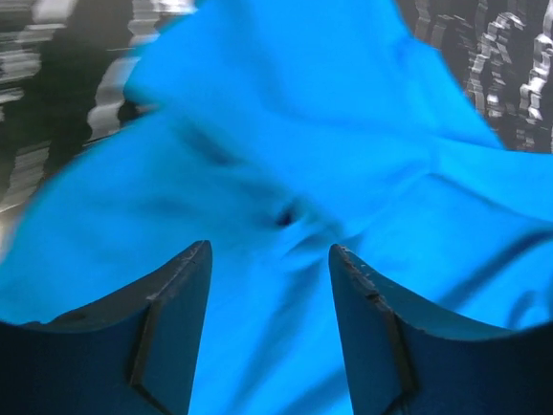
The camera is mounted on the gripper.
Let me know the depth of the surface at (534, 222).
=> The range from the camera to the surface at (534, 222) is 312 mm.
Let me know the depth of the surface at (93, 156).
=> The range from the camera to the surface at (93, 156) is 181 mm.
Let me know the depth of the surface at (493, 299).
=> The range from the camera to the surface at (493, 299) is 298 mm.
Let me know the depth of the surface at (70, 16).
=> The range from the camera to the surface at (70, 16) is 182 mm.
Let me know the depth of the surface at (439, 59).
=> The range from the camera to the surface at (439, 59) is 262 mm.
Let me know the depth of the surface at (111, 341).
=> The range from the camera to the surface at (111, 341) is 61 mm.
